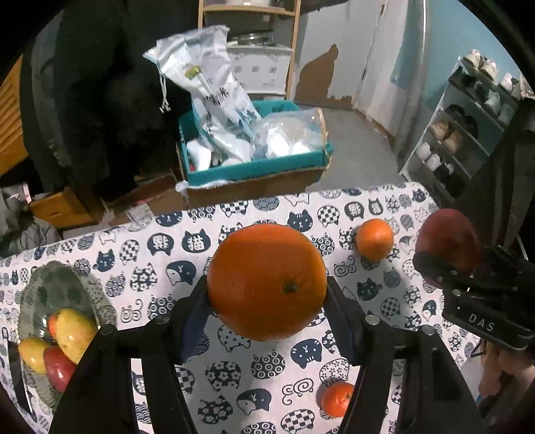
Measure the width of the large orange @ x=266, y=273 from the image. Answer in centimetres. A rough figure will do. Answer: Approximately 6 cm.
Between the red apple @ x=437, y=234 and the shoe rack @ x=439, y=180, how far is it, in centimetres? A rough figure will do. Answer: Approximately 106 cm.
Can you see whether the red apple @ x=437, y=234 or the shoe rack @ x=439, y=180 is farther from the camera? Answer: The shoe rack.
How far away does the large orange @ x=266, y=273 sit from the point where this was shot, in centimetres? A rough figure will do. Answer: Approximately 9 cm.
